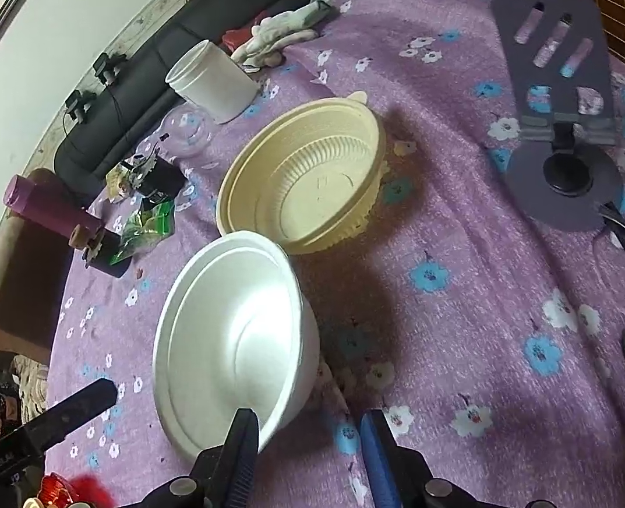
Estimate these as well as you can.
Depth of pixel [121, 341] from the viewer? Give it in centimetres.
38.7
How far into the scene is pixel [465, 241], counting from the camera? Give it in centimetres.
20.7
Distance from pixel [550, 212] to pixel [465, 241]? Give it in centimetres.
6.0
